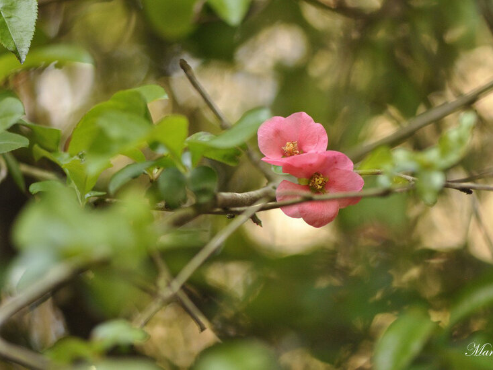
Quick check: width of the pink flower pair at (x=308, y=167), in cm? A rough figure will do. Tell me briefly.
Best guess: 3 cm.
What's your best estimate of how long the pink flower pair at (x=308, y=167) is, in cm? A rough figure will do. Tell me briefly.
5 cm.
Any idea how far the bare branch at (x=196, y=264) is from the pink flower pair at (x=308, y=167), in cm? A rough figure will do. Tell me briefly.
About 7 cm, straight-line.
